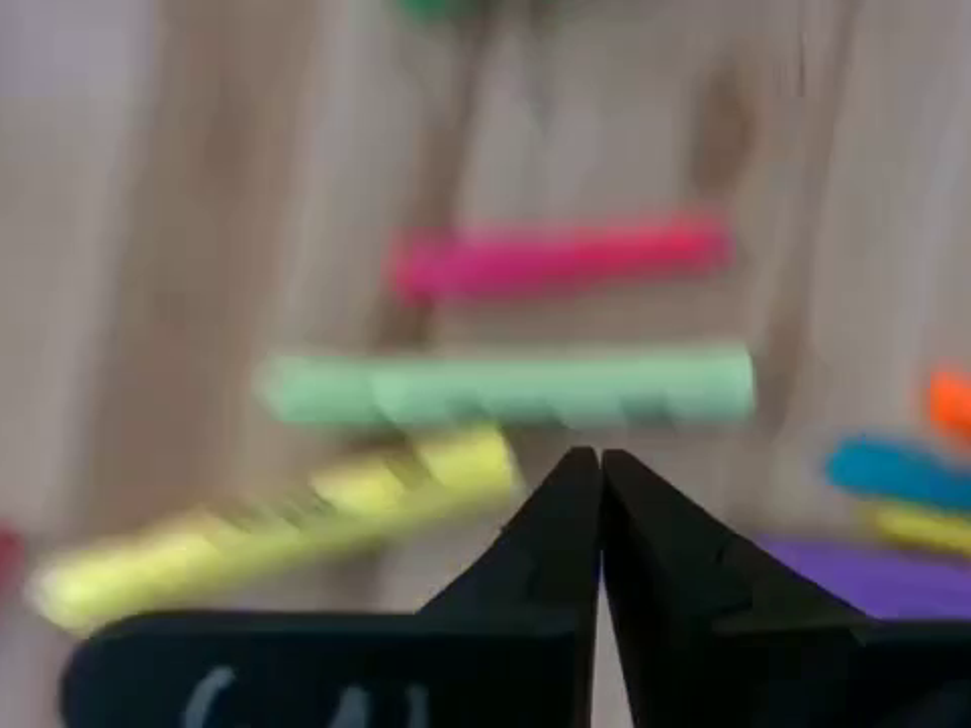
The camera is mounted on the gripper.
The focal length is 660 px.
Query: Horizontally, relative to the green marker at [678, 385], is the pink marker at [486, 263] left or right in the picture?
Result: left
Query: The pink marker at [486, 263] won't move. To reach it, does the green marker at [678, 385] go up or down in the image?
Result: up
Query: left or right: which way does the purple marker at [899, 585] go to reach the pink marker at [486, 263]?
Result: left
